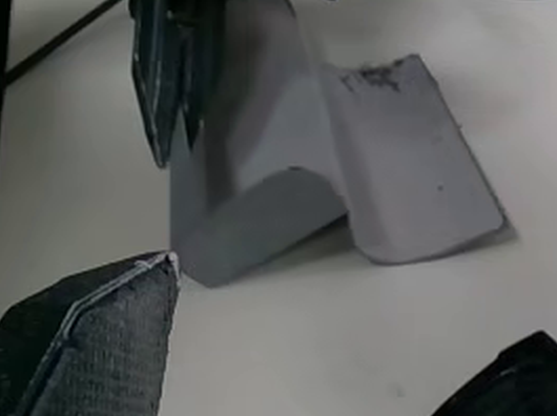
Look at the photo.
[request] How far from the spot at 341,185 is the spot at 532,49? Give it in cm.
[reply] roughly 18.7 cm
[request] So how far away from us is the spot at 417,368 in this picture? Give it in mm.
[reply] roughly 248 mm
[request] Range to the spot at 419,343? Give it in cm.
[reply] roughly 25.7 cm
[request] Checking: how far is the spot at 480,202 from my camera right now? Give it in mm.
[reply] roughly 313 mm
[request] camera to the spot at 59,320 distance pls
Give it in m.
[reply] roughly 0.075 m
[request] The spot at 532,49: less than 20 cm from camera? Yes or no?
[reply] no
